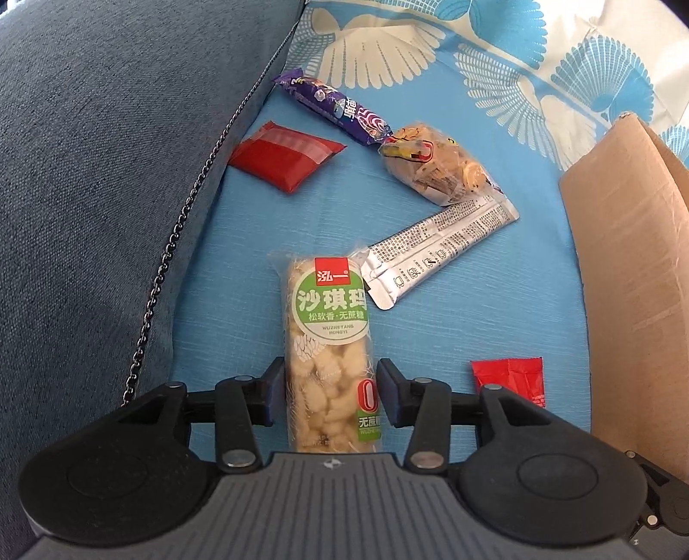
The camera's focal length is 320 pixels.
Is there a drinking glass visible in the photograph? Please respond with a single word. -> No
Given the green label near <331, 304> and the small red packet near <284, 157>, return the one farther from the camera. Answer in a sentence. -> Of the green label near <331, 304> and the small red packet near <284, 157>, the one with the larger depth is the small red packet.
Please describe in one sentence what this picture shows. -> A black two-fingered gripper is positioned around a clear-wrapped snack on a blue cloth, with several other small packets nearby, a grey upholstered surface on the left and a cardboard box on the right.
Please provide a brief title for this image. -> Gripper Among Packaged Snacks
